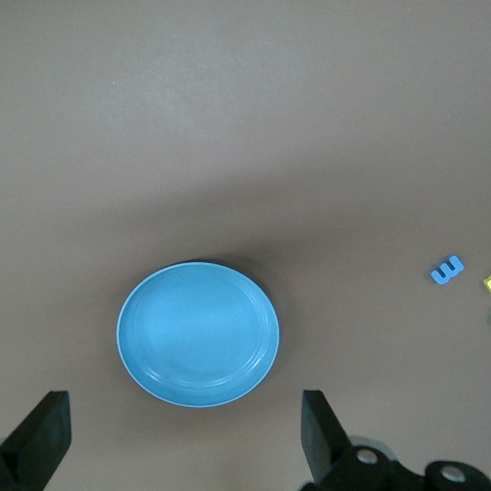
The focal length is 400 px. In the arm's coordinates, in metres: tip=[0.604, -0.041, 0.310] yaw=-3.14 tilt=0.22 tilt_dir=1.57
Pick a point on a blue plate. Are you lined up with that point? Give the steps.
Blue plate: pixel (198, 326)
Spot straight below the gripper: (202, 220)
Error right in the image ≈ -0.008 m
Error up in the image ≈ -0.134 m
Image right, in the arm's axes = (cos(yaw), sin(yaw)) = (cos(-3.14), sin(-3.14)) = (-1.000, -0.002)
Image up, in the arm's axes = (-sin(yaw), cos(yaw)) = (0.002, -1.000)
Move = error right · image right + error up · image up = -0.008 · (-1.000, -0.002) + (-0.134) · (0.002, -1.000) = (0.008, 0.134) m
Goal = tip + move = (0.604, -0.041) + (0.008, 0.134) = (0.612, 0.093) m
Length of the move = √(0.008² + 0.134²) = 0.134 m
Lined up (within 0.02 m)? 0.134 ≥ 0.02, so no
